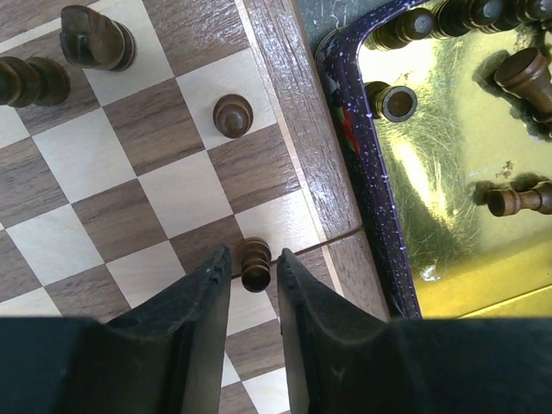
Compute the norm of the vector from point 260,345 to point 328,240. Report lengths in mm. Return JSON. -> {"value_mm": 64}
Give me the direct distance from point 170,316 to point 459,183. Report lengths in mm. Return JSON. -> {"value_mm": 165}
How much distance separates the camera from point 328,240? Report lengths in mm. Return JSON. -> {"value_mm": 169}
